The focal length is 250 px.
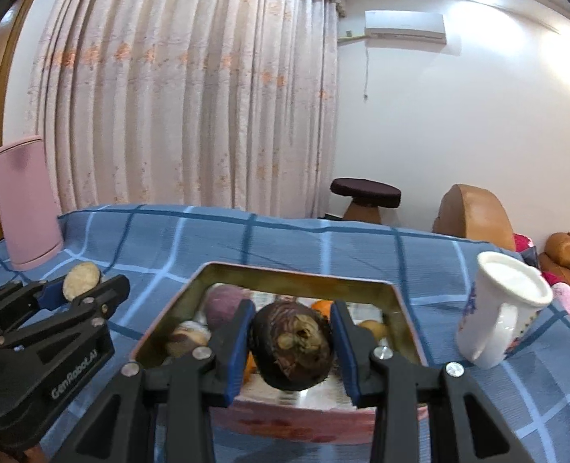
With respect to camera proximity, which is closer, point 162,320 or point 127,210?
point 162,320

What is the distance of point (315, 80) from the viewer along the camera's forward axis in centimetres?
189.3

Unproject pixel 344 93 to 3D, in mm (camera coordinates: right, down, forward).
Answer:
(608, -1444, 2216)

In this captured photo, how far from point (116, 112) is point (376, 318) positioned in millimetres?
1169

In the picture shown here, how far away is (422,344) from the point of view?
0.20 meters

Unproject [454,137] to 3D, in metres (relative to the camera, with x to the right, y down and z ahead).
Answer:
(1.557, -0.904, 1.760)

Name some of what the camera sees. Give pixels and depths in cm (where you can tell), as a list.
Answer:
- tin (298, 420): 10.8 cm
- mug (499, 311)

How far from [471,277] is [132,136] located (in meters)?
1.29

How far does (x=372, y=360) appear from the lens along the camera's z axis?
69 millimetres

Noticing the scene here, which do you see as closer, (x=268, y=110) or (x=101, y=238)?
(x=101, y=238)

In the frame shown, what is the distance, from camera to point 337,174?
2.56 meters

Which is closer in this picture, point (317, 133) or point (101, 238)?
point (101, 238)

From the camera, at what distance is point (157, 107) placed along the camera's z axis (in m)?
1.00

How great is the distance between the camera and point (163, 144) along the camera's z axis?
108.6 centimetres

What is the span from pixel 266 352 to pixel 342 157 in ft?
8.53

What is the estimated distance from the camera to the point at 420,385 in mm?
57

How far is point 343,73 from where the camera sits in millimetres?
2132

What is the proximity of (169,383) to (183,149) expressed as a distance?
4.372 feet
